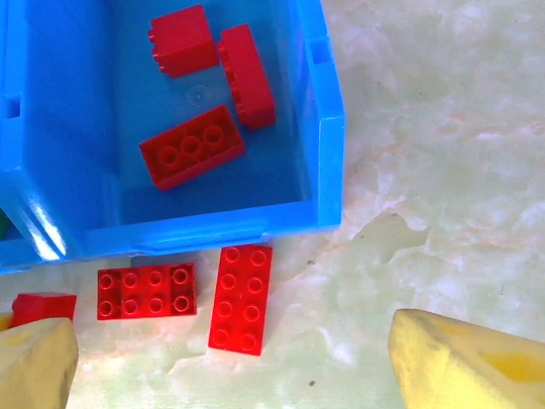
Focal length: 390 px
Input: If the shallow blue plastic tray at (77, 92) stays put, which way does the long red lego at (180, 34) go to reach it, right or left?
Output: left
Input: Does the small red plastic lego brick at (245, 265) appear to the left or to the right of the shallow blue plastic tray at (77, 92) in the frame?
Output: right
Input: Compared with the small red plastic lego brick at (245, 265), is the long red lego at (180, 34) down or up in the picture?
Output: up
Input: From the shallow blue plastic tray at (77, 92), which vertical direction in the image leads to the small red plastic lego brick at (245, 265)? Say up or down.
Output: down
